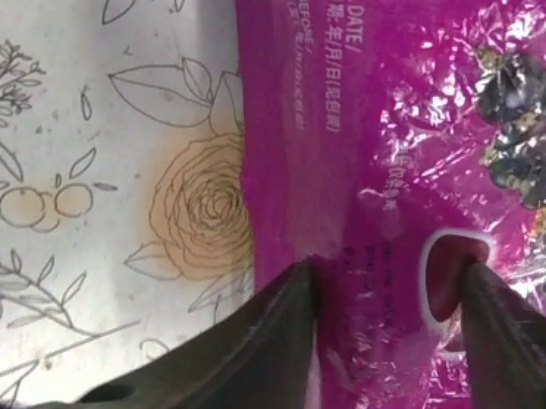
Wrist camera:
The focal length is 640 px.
<question>How far back from the lens is the spot at (75, 343), in centimetres?</question>
<answer>That's 16.7 cm.</answer>
<question>How far is it from the spot at (314, 8) over to the spot at (182, 279), in centimetres?</question>
<answer>Somewhere around 8.8 cm.</answer>
<question>What's the z-distance of the spot at (310, 154) from the camera, in centimetres?</question>
<answer>Roughly 12.8 cm.</answer>
<question>What distance is there between the spot at (342, 201) and the spot at (132, 302), in centimetres?</question>
<answer>Straight line: 7.2 cm.</answer>
